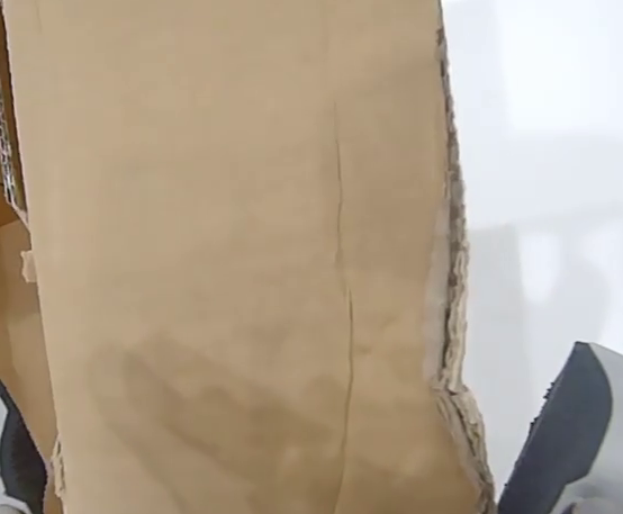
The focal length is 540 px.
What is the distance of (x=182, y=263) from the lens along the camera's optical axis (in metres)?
0.133

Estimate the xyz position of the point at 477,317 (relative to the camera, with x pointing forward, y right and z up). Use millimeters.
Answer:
(260, 77, -33)

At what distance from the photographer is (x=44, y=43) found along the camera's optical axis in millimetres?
156

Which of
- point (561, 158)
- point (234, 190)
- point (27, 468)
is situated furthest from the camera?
point (561, 158)

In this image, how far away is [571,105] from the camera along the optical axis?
0.248 meters

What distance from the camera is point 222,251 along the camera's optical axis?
129 mm

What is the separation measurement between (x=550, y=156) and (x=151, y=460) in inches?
8.27

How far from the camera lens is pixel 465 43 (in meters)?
0.271

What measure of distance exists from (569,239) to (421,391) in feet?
0.544

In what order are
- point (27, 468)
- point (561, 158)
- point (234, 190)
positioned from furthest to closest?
point (561, 158), point (234, 190), point (27, 468)

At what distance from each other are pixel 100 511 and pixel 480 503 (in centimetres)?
9.8

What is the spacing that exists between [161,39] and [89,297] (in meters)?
0.068

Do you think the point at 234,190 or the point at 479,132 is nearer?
the point at 234,190

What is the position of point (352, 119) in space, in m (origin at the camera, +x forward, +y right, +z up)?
(0.118, 0.008, 0.027)

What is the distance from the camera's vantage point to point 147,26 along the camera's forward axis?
141 millimetres

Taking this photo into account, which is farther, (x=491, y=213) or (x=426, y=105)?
(x=491, y=213)

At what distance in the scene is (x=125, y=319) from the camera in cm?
13.9

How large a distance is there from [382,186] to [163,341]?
0.214 ft

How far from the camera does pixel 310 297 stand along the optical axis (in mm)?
119

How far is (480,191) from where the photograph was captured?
0.864 feet

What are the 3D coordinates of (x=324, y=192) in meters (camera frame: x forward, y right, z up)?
(0.120, 0.002, 0.012)

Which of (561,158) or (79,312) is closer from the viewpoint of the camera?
(79,312)
